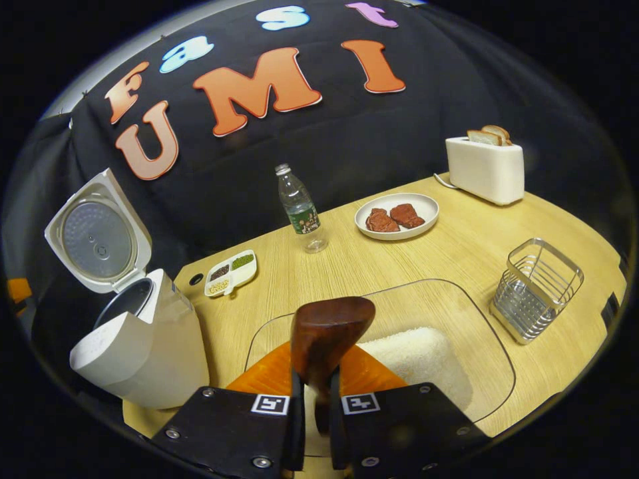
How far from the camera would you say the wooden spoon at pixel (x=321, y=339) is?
0.075 meters
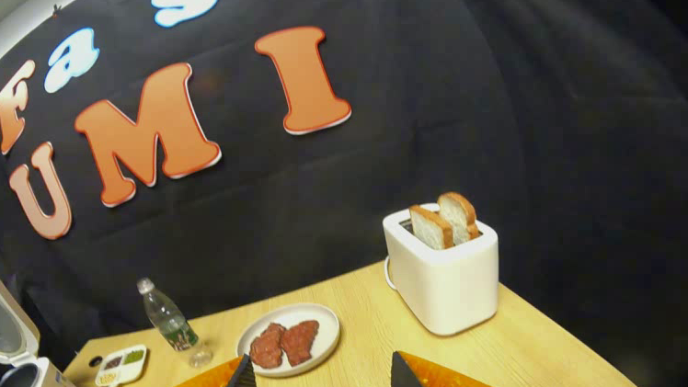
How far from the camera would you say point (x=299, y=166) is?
0.683 meters
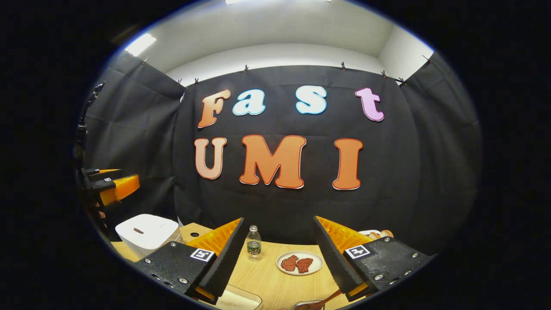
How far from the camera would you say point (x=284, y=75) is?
0.823 meters
